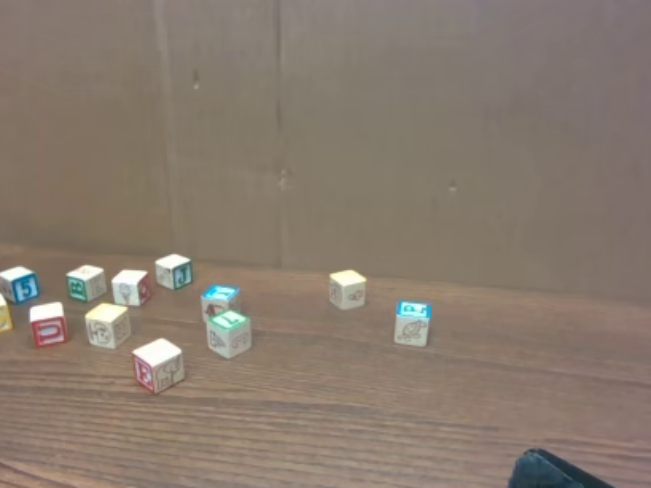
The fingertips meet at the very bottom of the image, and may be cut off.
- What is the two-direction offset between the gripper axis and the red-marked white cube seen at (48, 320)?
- left 20.6 centimetres, down 16.1 centimetres
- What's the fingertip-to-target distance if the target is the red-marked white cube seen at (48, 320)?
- roughly 44.0 centimetres
